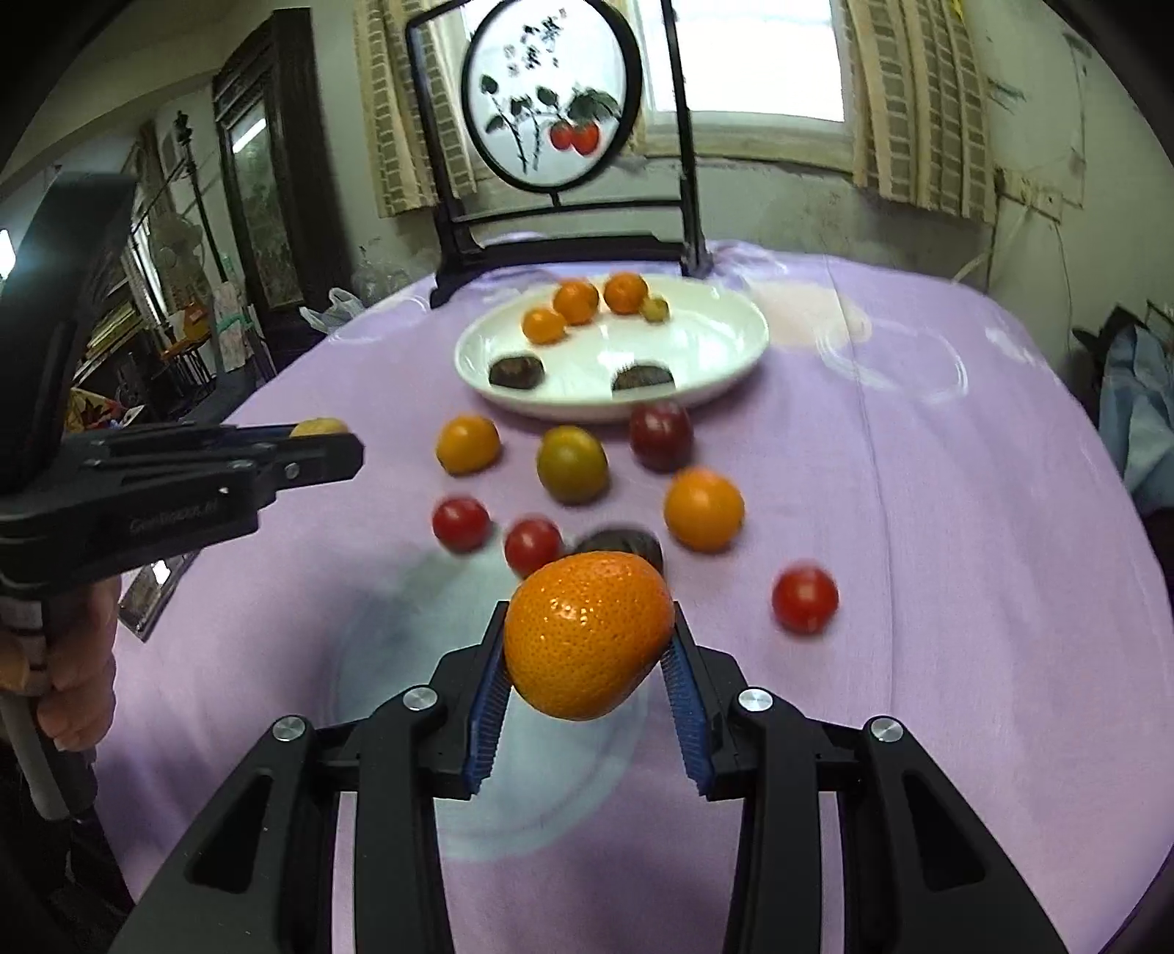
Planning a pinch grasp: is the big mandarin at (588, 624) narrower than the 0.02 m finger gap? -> No.
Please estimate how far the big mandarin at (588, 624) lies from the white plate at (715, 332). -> Just about 34.6 cm.
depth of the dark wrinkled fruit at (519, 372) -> I'd estimate 31.7 cm.
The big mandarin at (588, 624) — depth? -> Its depth is about 8.9 cm.
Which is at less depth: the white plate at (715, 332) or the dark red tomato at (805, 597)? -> The dark red tomato is the nearer one.
